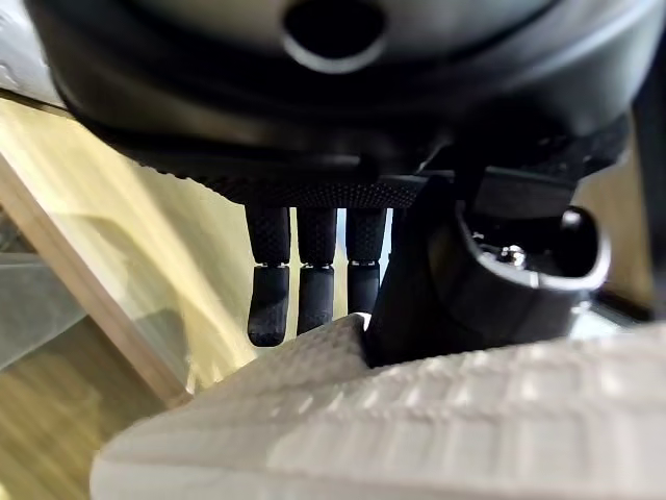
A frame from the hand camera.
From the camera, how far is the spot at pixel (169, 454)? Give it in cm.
The spot at pixel (169, 454) sits about 7.4 centimeters away.

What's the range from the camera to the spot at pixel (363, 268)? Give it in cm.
It's roughly 16.0 centimeters from the lens.

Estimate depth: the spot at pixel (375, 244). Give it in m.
It's about 0.154 meters away.

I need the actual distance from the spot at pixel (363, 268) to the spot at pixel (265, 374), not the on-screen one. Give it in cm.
Roughly 8.7 centimeters in a straight line.

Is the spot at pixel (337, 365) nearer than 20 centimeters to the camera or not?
yes

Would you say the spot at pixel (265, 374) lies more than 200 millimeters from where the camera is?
no

